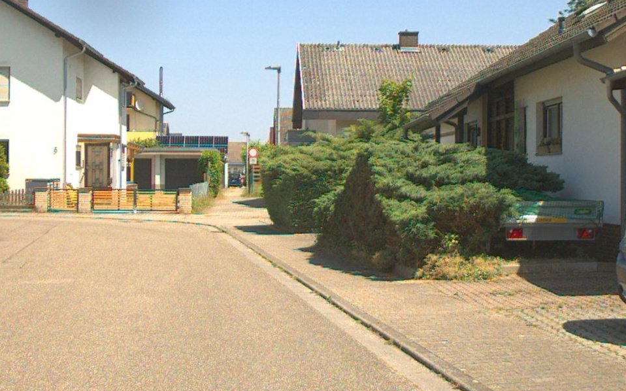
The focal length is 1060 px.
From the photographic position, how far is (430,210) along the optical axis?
15.3 metres

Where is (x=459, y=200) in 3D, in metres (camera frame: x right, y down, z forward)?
(2.10, 0.07, 15.22)

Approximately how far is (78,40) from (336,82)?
11.3 metres

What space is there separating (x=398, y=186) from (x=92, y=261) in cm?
563

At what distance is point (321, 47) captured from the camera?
4908 centimetres

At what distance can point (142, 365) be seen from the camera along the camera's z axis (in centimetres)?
850

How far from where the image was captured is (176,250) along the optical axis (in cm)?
2082

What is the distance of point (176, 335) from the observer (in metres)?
10.0

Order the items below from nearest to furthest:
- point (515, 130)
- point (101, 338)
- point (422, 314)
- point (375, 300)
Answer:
point (101, 338) → point (422, 314) → point (375, 300) → point (515, 130)

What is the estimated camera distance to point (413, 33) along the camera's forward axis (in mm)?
48914

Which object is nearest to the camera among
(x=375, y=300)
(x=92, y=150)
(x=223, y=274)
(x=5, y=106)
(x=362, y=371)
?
(x=362, y=371)

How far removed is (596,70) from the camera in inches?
693

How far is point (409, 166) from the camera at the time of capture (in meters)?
17.4

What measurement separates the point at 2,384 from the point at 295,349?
2668 mm

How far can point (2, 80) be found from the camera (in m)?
41.9

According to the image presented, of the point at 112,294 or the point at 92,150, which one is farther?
the point at 92,150

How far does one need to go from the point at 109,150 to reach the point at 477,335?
3887cm

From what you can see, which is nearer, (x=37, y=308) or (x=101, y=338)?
(x=101, y=338)

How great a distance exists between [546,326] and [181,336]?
3.58 m

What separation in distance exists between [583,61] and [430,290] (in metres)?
6.22

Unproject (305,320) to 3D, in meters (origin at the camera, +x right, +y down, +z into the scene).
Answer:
(-0.08, 1.27, 11.31)

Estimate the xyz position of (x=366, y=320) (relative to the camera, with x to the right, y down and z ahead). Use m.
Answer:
(0.58, 1.30, 11.50)

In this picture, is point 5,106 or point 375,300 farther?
point 5,106
